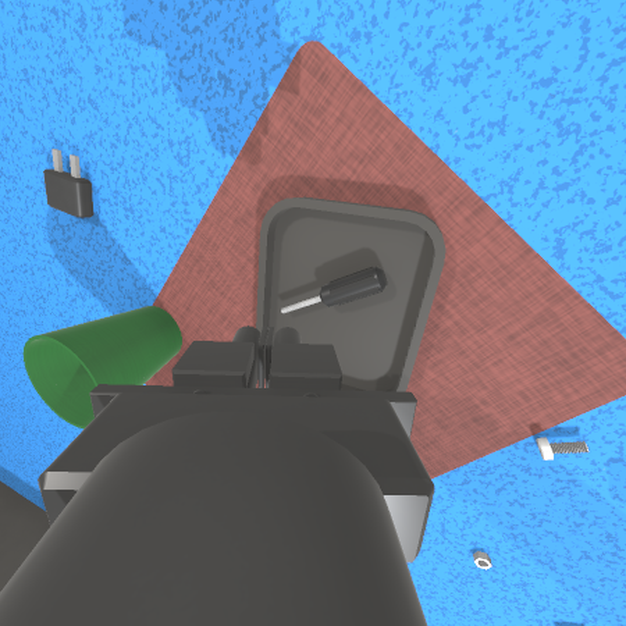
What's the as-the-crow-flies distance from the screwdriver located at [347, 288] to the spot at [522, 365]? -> 13.5 centimetres
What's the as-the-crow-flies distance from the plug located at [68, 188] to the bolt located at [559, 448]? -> 45.8 centimetres
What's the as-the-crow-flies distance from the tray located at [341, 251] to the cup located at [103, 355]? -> 20.2 centimetres
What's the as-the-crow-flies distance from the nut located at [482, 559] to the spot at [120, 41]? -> 53.8 centimetres
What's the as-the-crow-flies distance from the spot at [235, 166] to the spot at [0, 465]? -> 84.9 centimetres
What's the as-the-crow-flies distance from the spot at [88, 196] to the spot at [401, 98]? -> 28.5 centimetres
